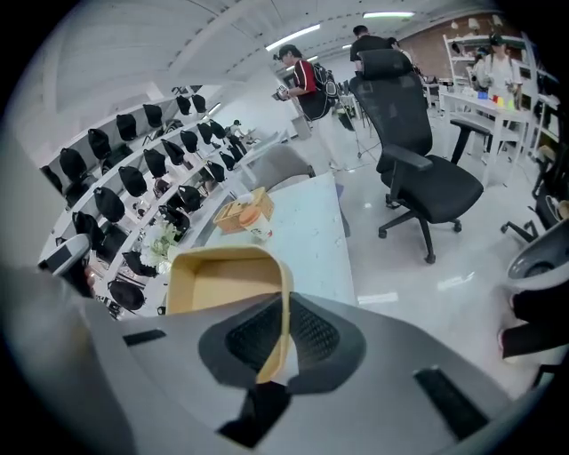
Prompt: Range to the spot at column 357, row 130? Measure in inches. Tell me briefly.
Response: The spot at column 357, row 130 has a depth from the camera of 102.7 in.

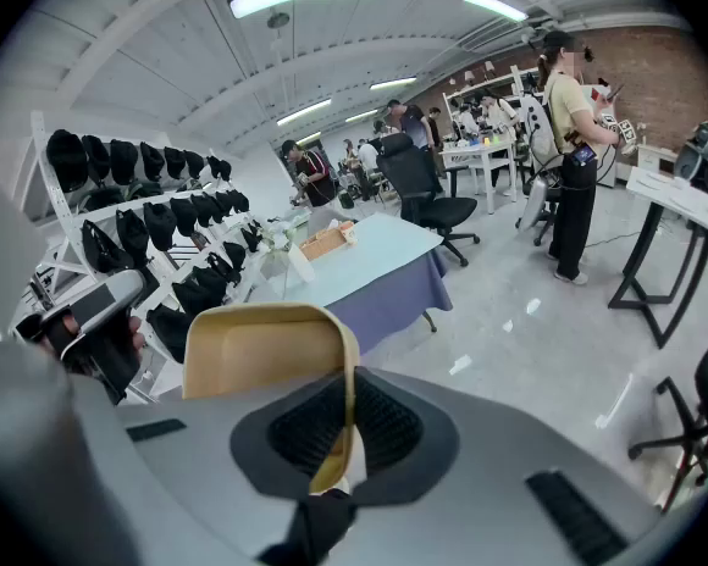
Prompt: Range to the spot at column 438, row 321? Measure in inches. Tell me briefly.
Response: The spot at column 438, row 321 has a depth from the camera of 47.0 in.

